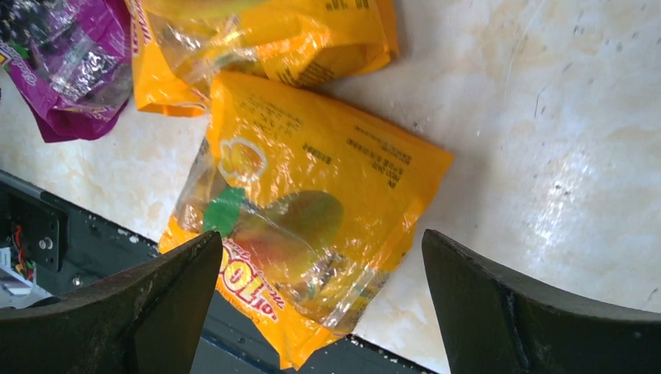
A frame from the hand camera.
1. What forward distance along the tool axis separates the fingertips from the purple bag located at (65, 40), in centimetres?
Projected onto the approach axis, the distance from the fingertips to the purple bag located at (65, 40) comes to 15.9 cm.
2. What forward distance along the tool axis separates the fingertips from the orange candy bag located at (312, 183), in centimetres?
Projected onto the approach axis, the distance from the fingertips to the orange candy bag located at (312, 183) comes to 2.8 cm.
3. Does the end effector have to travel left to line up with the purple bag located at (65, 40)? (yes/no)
Yes
